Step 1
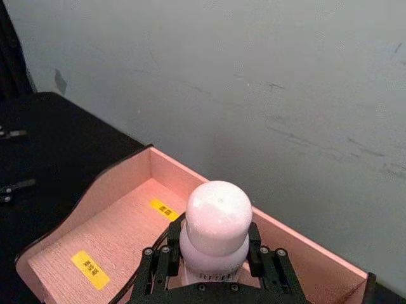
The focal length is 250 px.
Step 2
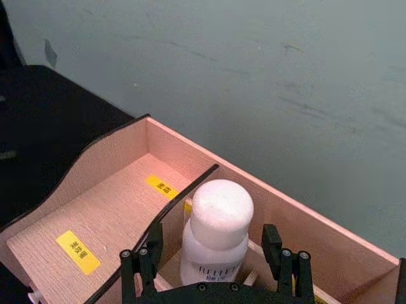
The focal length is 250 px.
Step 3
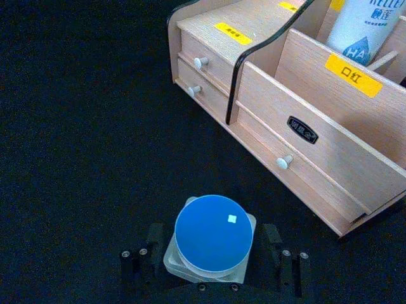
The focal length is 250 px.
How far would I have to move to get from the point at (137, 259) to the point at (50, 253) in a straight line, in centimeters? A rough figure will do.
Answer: ~13cm
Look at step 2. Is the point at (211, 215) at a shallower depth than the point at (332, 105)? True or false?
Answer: true
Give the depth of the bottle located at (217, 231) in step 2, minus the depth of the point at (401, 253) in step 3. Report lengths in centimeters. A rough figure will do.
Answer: -8cm
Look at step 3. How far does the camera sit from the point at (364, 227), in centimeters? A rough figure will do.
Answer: ~19cm
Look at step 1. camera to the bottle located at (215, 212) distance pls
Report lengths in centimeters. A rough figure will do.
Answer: ~12cm
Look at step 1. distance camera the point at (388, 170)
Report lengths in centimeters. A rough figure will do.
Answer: ~28cm
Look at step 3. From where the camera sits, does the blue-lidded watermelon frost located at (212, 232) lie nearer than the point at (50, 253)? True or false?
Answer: true
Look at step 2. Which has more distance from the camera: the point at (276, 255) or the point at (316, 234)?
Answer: the point at (316, 234)
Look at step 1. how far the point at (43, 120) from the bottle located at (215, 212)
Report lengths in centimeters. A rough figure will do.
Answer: ~65cm
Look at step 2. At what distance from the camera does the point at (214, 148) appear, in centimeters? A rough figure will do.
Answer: ~43cm
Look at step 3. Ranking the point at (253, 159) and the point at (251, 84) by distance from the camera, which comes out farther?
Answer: the point at (253, 159)
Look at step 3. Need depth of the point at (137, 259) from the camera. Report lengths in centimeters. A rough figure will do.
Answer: ~13cm
